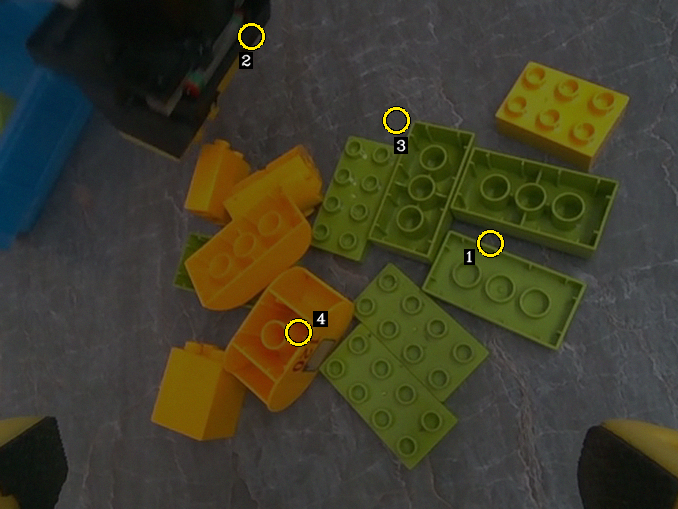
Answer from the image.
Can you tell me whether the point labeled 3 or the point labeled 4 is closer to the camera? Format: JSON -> {"result": "point labeled 4"}
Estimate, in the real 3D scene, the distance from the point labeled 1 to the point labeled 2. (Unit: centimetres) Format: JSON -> {"result_cm": 14.8}
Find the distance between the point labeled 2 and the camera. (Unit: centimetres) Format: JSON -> {"result_cm": 23.8}
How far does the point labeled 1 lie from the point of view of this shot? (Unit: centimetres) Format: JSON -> {"result_cm": 26.3}
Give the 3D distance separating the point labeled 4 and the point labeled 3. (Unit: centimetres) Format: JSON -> {"result_cm": 13.0}
